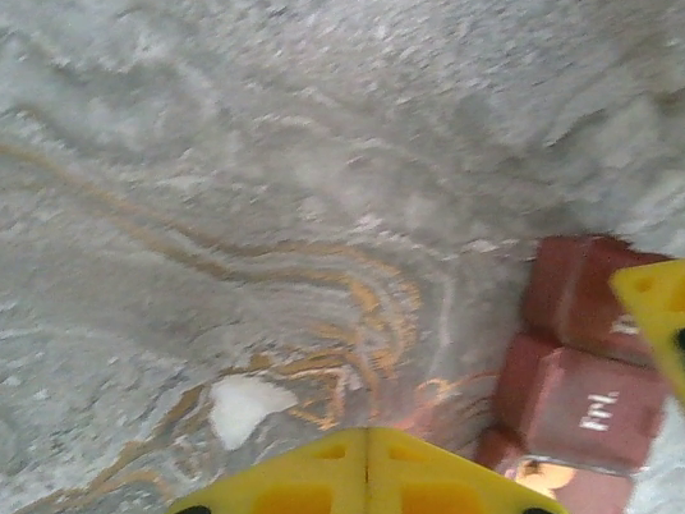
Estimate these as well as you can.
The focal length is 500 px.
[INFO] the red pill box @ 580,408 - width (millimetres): 29
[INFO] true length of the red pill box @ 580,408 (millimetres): 43
